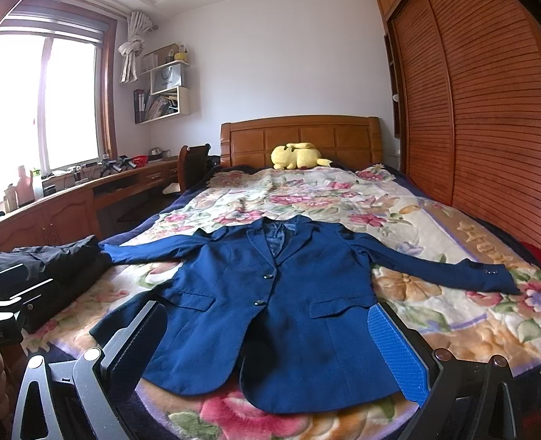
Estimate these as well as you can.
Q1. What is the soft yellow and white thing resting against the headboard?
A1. A plush toy

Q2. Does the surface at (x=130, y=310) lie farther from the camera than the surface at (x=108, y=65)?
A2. Nope.

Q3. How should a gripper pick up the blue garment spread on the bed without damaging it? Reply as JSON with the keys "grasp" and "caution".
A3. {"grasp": "pinch a fold of fabric near the collar or shoulders and lift slowly", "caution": "avoid pulling on the buttons or dragging up the bedding underneath"}

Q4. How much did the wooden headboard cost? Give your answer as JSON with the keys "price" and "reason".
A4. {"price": null, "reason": "a photo can't show what it cost, and no price is visible"}

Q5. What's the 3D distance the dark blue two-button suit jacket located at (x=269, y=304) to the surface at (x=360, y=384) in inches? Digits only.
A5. 9.1

